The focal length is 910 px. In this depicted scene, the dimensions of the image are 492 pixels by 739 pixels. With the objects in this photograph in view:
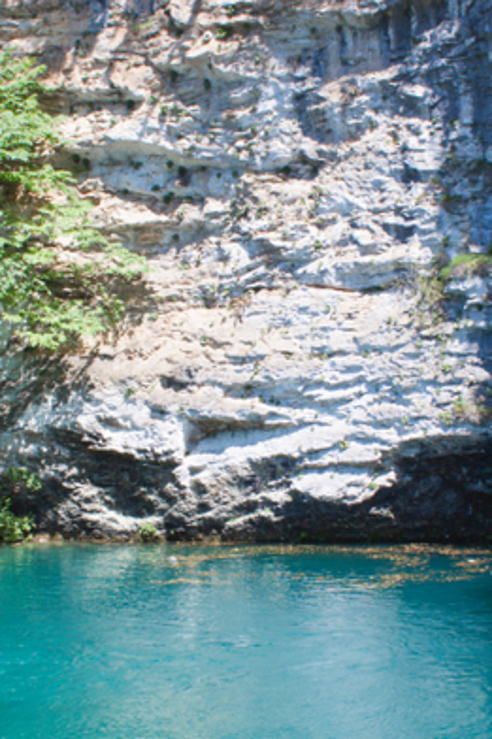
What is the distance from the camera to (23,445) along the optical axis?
21100 millimetres

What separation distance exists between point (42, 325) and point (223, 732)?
13776 mm

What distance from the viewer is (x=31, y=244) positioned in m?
21.9

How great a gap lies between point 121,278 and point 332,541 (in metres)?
8.30

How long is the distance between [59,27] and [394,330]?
39.4 ft

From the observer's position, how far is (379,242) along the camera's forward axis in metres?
21.2

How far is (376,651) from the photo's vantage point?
1248 centimetres

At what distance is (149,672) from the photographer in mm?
11860

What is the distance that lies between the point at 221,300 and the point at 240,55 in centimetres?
636

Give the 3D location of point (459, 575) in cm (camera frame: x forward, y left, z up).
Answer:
(1666, -386, -375)

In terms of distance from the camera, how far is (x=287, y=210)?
73.0ft

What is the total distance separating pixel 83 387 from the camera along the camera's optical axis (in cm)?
2130

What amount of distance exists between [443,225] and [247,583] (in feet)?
31.2

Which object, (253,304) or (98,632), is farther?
(253,304)

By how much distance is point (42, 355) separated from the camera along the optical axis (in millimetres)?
21899

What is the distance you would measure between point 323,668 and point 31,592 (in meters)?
6.05

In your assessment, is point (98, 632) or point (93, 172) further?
point (93, 172)

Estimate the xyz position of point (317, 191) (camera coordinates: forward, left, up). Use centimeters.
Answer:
(2216, -174, 435)

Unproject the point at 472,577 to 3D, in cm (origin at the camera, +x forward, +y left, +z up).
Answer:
(1649, -406, -374)

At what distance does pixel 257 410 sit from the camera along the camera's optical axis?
20.4 m

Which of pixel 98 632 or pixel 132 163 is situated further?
pixel 132 163
